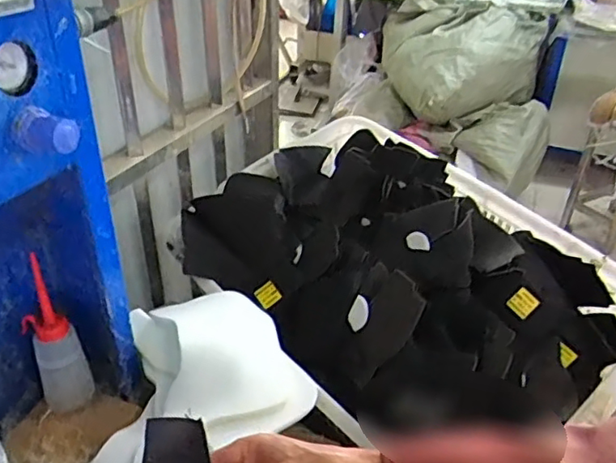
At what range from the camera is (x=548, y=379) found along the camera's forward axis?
28.78 inches

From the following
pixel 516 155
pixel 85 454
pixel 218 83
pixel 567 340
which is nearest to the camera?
pixel 85 454

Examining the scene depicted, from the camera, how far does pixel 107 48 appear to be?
733mm

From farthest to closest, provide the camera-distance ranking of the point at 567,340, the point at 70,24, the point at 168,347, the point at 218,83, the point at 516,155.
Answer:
the point at 516,155, the point at 218,83, the point at 567,340, the point at 168,347, the point at 70,24

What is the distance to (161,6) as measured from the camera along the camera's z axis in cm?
77.5

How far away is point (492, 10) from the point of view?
232.4 cm

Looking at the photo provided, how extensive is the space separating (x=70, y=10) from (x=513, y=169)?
1.890 m

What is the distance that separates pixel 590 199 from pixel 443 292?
1702 millimetres

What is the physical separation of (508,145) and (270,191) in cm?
148.4

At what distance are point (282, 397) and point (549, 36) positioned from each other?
215.6 centimetres

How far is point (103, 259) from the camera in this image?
0.594 m

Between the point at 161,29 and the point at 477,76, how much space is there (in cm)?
159.1

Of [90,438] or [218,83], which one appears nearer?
[90,438]

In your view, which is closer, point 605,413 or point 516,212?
point 605,413

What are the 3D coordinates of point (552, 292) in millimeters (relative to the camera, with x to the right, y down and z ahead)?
(317, 79, 776)

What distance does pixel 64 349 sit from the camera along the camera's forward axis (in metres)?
0.627

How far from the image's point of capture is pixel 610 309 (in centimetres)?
76.7

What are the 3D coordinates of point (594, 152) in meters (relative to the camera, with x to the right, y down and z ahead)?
(1.023, -0.284, 2.133)

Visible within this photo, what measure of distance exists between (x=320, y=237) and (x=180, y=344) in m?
0.281

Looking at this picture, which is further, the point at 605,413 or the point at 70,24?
the point at 605,413

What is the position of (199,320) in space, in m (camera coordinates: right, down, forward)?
(-0.125, 0.103, 0.687)

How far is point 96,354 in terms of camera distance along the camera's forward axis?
0.696 meters

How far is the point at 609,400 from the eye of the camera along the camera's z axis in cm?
63.9
